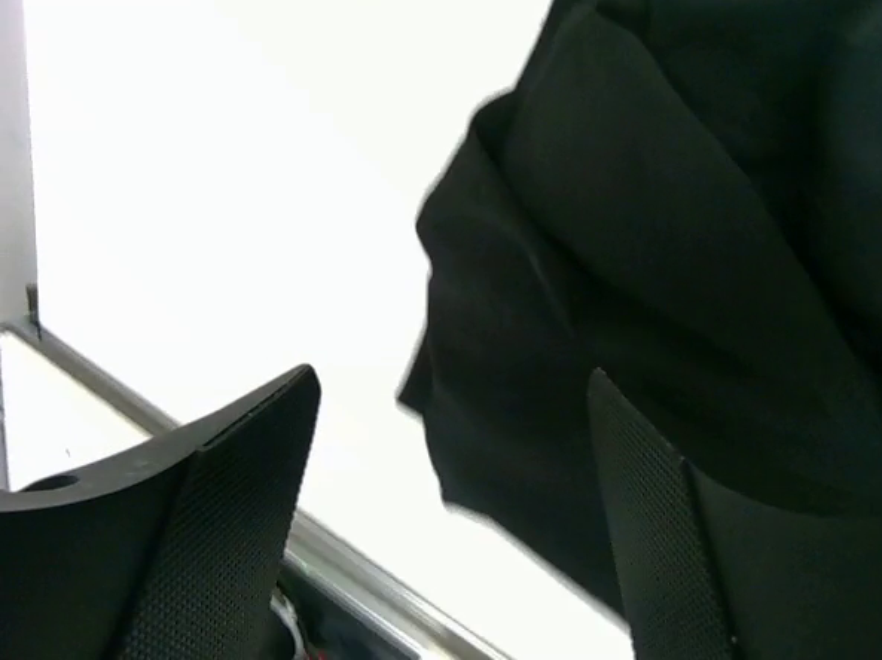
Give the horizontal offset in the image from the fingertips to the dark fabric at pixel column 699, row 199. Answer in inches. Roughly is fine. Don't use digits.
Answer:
Right by three inches.
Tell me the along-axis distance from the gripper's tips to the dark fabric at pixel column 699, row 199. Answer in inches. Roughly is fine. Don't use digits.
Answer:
Two inches.
